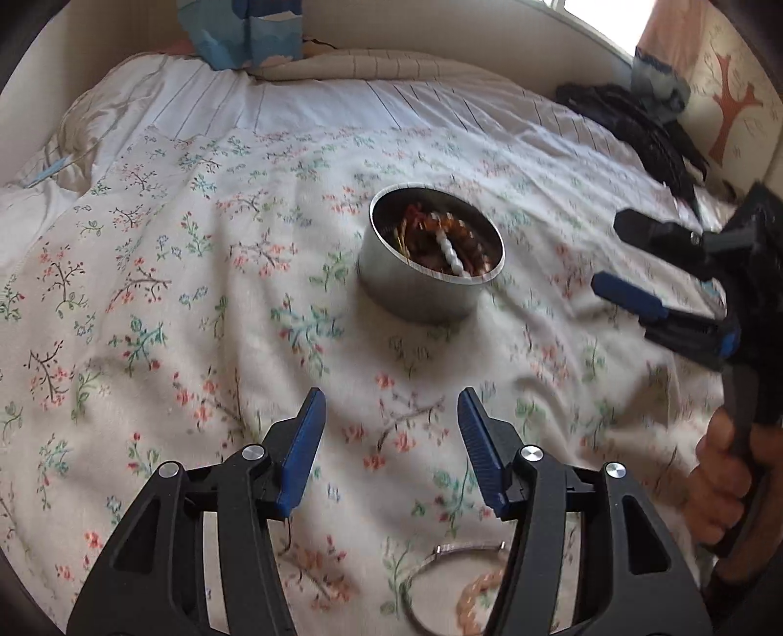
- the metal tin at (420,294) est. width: 8.3 centimeters
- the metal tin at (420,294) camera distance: 18.4 centimeters
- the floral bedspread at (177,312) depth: 17.6 centimeters
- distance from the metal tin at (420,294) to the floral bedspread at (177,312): 16.9 centimeters
